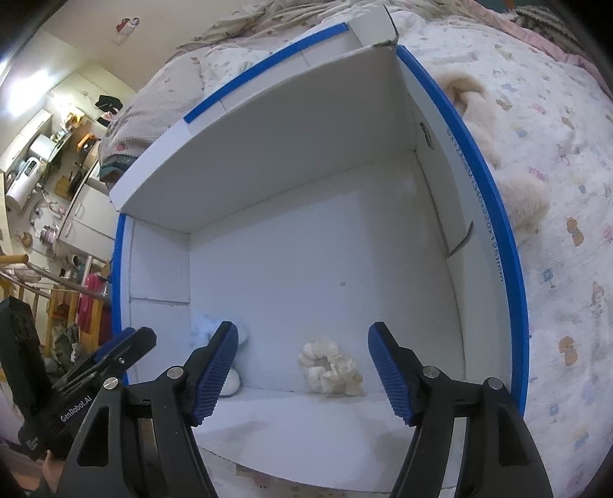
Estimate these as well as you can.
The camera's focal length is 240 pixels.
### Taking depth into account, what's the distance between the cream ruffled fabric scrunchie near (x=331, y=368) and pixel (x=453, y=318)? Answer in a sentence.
The real-world distance between the cream ruffled fabric scrunchie near (x=331, y=368) and pixel (x=453, y=318) is approximately 107 mm.

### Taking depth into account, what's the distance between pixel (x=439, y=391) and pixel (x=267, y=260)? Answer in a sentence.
The real-world distance between pixel (x=439, y=391) and pixel (x=267, y=260) is approximately 217 mm.

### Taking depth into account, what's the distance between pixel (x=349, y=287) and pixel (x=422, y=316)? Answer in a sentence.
The real-world distance between pixel (x=349, y=287) and pixel (x=422, y=316) is approximately 70 mm.

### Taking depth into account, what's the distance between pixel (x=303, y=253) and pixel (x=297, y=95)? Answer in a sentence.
The real-world distance between pixel (x=303, y=253) and pixel (x=297, y=95) is approximately 147 mm.

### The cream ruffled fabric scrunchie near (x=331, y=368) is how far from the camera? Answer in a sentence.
As far as I can tell, the cream ruffled fabric scrunchie near (x=331, y=368) is 173 mm from the camera.

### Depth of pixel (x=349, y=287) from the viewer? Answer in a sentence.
From where the picture was taken, pixel (x=349, y=287) is about 207 mm away.

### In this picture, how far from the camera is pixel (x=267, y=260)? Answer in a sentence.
From where the picture was taken, pixel (x=267, y=260) is about 255 mm away.

